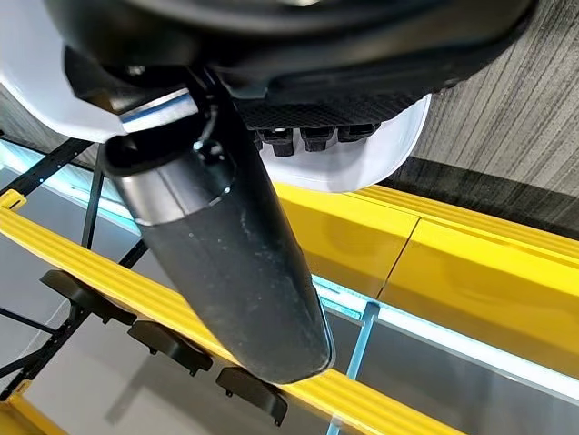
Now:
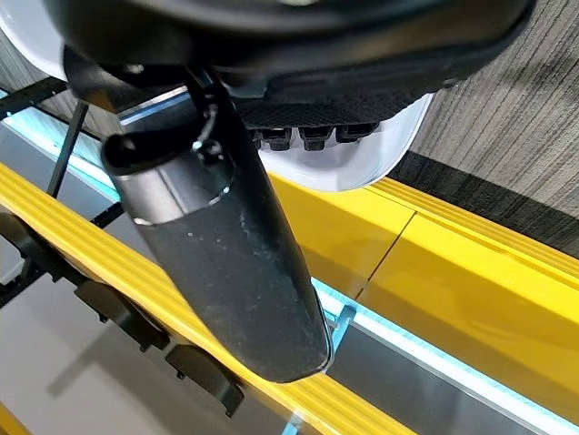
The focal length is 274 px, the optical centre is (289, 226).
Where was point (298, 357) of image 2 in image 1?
on the gripper
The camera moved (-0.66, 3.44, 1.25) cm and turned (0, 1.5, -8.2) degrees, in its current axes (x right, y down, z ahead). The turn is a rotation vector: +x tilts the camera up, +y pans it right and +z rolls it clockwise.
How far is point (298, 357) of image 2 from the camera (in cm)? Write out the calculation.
Same point in image 1: it moves with the camera, so can't triangulate
Depth ≈ 7.7 cm
